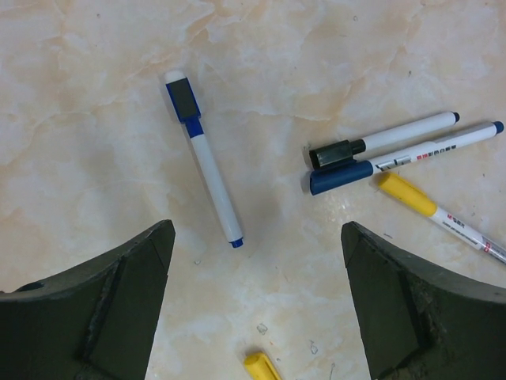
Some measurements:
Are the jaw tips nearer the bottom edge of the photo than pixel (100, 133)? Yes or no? Yes.
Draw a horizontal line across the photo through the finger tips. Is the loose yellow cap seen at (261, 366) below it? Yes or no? Yes.
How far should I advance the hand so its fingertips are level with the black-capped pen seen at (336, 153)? Around 5.9 centimetres to go.
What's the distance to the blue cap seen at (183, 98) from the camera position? Somewhere near 17.5 centimetres.
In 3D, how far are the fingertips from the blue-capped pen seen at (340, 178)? approx 7.2 centimetres
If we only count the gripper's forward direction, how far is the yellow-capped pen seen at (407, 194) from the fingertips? 4.6 centimetres in the pointing direction.
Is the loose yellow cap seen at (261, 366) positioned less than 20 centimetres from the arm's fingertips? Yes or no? yes
